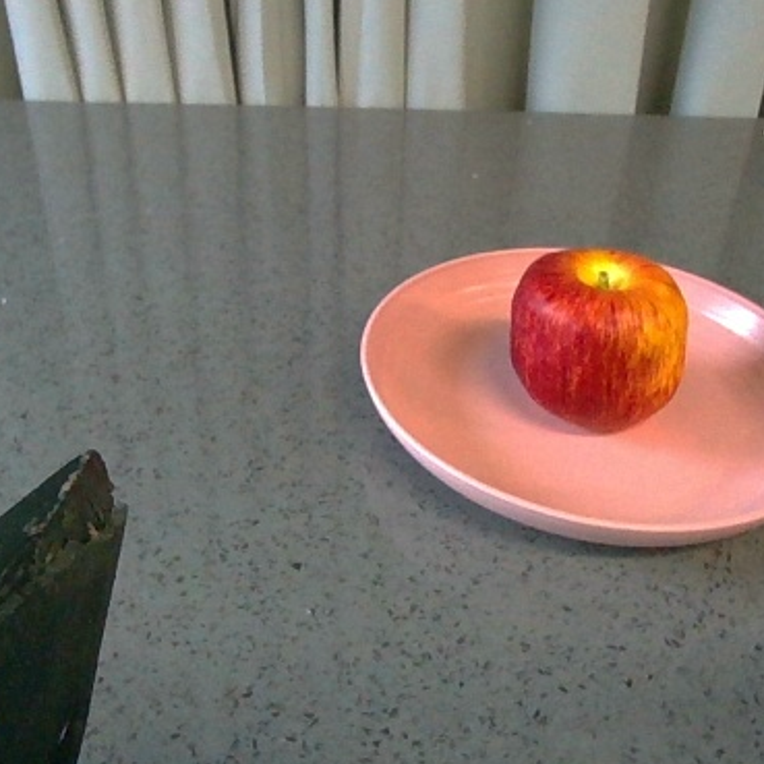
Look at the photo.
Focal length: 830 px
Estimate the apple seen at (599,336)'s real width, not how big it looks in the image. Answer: 6.7 centimeters
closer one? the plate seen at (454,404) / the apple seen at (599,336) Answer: the apple
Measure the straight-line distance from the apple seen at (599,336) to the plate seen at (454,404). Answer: 7.4 centimeters
